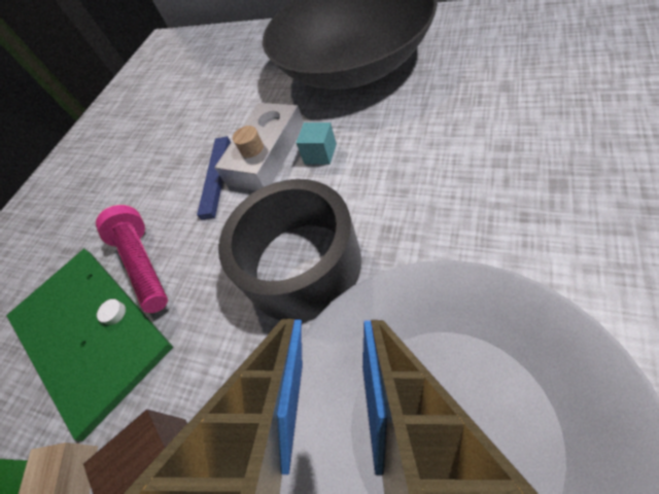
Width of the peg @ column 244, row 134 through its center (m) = 0.02
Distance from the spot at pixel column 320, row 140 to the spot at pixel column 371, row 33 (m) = 0.20
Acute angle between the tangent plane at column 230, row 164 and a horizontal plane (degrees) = 2
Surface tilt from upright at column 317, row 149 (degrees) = 0
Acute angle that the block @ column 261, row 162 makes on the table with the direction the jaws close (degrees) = 69
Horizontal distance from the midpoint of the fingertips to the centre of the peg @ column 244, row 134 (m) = 0.25
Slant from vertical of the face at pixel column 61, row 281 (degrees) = 90
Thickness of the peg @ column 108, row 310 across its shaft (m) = 0.02
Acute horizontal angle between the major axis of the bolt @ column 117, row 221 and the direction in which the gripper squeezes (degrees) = 54
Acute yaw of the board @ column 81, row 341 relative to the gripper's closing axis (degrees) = 41
